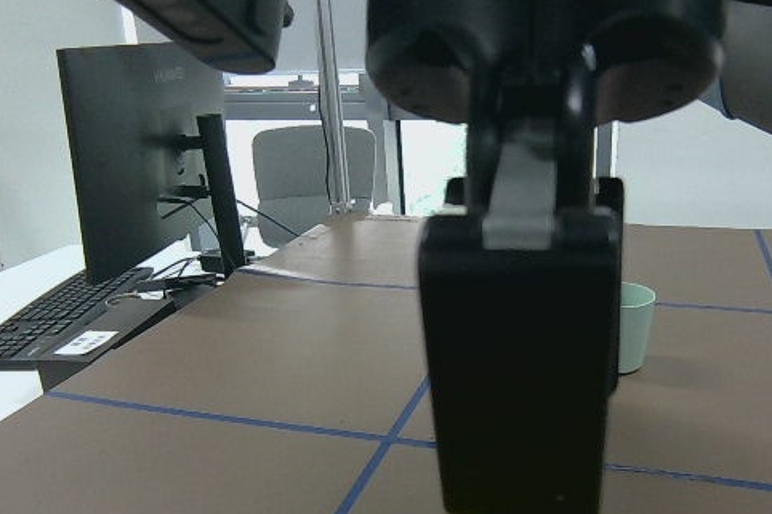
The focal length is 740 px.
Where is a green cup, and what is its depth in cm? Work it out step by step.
Pixel: (636, 298)
Opposite edges: (633, 369), (639, 285)
Size in the image = √((639 - 633)² + (369 - 285)²) = 84 px
Physical size ≈ 9.4 cm
Depth = focal length × physical size / size in the image = 740 × 9.4 / 84 = 82.8 cm
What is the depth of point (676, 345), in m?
0.879
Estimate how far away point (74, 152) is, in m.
0.951
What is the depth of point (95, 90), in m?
0.976
